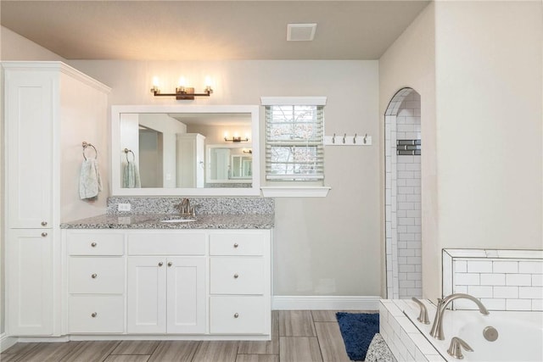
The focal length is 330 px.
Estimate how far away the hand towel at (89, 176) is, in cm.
277.9
